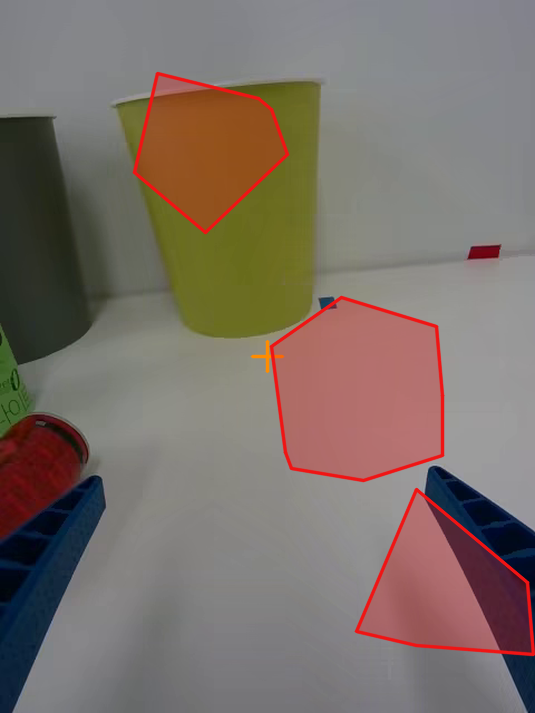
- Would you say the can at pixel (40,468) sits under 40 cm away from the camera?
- Yep.
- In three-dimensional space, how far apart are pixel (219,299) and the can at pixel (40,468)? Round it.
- 24 cm.
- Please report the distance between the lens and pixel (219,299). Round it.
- 44 cm.
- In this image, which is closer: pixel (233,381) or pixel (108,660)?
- Pixel (108,660).
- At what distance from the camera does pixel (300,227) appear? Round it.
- 43 cm.
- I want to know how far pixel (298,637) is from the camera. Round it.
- 19 cm.
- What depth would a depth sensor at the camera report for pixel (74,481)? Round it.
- 27 cm.
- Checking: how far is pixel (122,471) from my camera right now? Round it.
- 30 cm.
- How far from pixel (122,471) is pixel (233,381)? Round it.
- 13 cm.
